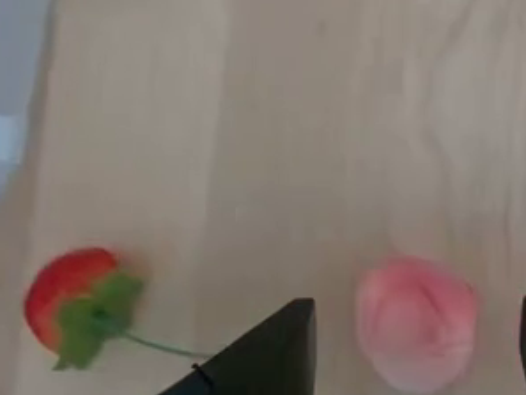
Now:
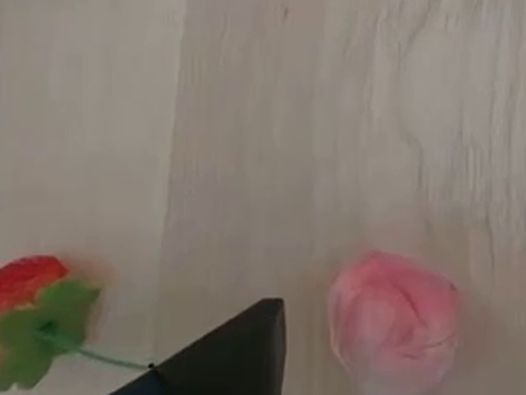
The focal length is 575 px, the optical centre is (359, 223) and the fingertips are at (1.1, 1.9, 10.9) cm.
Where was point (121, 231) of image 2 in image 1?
[165, 226]
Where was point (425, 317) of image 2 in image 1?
[446, 317]
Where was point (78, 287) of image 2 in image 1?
[128, 278]
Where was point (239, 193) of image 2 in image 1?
[275, 194]
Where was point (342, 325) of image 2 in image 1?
[370, 323]
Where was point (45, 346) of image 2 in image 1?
[97, 331]
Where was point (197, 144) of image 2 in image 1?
[236, 147]
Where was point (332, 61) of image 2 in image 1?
[365, 74]
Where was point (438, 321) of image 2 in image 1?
[458, 321]
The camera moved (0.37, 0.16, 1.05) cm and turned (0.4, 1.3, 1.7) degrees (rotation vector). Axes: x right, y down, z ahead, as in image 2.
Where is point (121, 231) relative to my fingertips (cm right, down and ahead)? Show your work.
Match in image 1: (165, 226)
Lens distortion: small
Without the rotation = (165, 226) rotated by (-0.4, -1.3, -1.7) degrees = (151, 236)
Disparity in x = 151 − 121 = 30 px
Pixels from centre = 151 − 359 = -208 px
Depth = (focal length × move right − pixels from centre × move ahead) ÷ disparity = (575 × 0.37 − (-208) × 1.05) ÷ 30 = (212.75 − (-218.4)) ÷ 30 = 431.15 ÷ 30 = 14.4 cm
Right of the camera = (x − centre x) × depth ÷ focal length = (121 − 359) × 14.4 ÷ 575 = -6.0 cm
Down from the camera = (y − centre y) × depth ÷ focal length = (231 − 223) × 14.4 ÷ 575 = 0.2 cm
From the fingertips = (right, down, depth) − fingertips = (-6.0, 0.2, 14.4) − (1.1, 1.9, 10.9) = (-7.1, -1.7, 3.5) cm
Between the fingers? no
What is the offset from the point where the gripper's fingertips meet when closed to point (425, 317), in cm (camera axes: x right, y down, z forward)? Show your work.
Match in image 1: (446, 317)
Lens distortion: small
Without the rotation = (446, 317) rotated by (-0.4, -1.3, -1.7) degrees = (436, 318)
Disparity in x = 436 − 425 = 11 px
Pixels from centre = 436 − 359 = 77 px
Depth = (focal length × move right − pixels from centre × move ahead) ÷ disparity = (575 × 0.37 − 77 × 1.05) ÷ 11 = (212.75 − 80.85) ÷ 11 = 131.9 ÷ 11 = 12.0 cm
Right of the camera = (x − centre x) × depth ÷ focal length = (425 − 359) × 12.0 ÷ 575 = 1.4 cm
Down from the camera = (y − centre y) × depth ÷ focal length = (317 − 223) × 12.0 ÷ 575 = 2.0 cm
From the fingertips = (right, down, depth) − fingertips = (1.4, 2.0, 12.0) − (1.1, 1.9, 10.9) = (0.3, 0.1, 1.1) cm
Between the fingers? maybe
